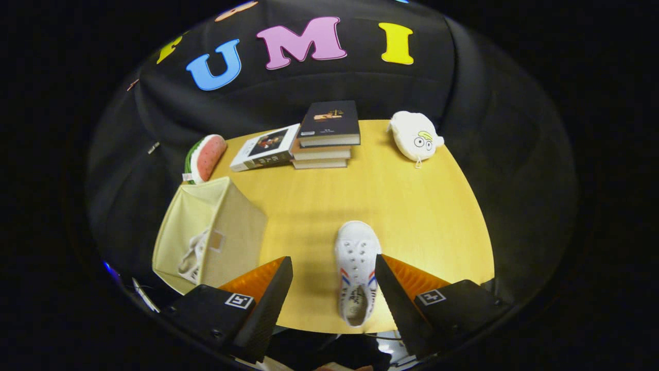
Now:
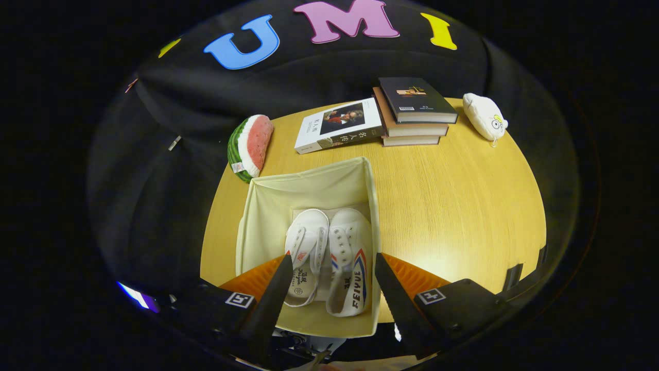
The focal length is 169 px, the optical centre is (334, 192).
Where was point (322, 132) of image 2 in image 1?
[250, 154]
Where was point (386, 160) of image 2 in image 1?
[291, 182]
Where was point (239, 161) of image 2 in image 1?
[189, 172]
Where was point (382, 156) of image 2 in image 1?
[290, 178]
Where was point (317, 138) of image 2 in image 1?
[244, 160]
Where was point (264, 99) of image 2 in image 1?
[226, 120]
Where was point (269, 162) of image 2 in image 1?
[214, 175]
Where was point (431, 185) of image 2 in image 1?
[322, 205]
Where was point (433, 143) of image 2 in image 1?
[341, 166]
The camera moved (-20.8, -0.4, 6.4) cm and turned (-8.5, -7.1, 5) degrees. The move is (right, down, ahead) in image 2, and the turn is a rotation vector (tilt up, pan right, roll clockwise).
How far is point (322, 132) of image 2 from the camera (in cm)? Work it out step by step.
Match in image 1: (250, 154)
Lens distortion: too large to triangulate
Depth ~ 45.9 cm
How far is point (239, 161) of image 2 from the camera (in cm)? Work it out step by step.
Match in image 1: (189, 172)
Lens distortion: too large to triangulate
Depth ~ 45.3 cm
